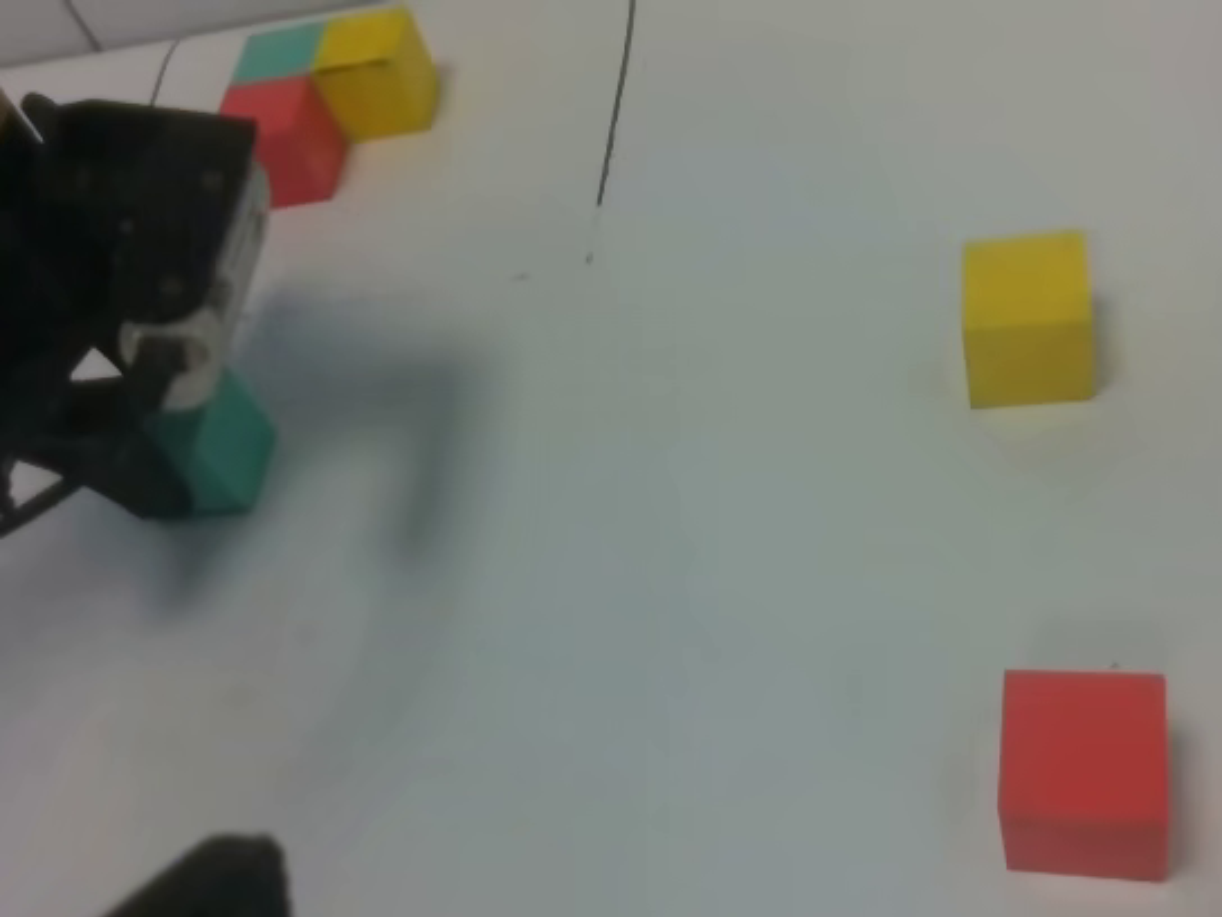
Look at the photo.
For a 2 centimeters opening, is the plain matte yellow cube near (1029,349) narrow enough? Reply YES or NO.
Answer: NO.
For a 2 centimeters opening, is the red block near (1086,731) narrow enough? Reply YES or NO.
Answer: NO.
